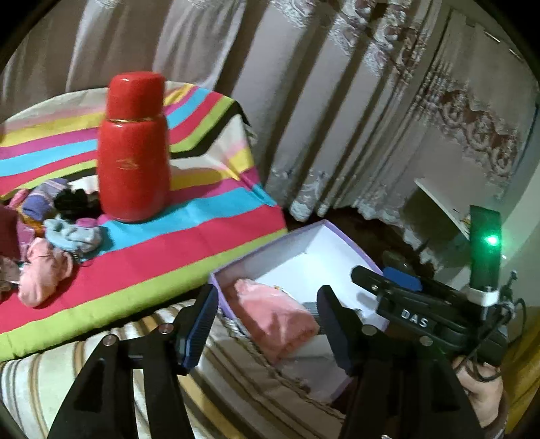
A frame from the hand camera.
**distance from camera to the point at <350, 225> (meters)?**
1.692 m.

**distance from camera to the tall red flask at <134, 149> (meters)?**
0.216 m.

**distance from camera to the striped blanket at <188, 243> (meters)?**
0.306 m.

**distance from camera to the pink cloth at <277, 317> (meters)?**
0.316 m.

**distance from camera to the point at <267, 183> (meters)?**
1.020 m.

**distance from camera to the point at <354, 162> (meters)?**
1.142 m.

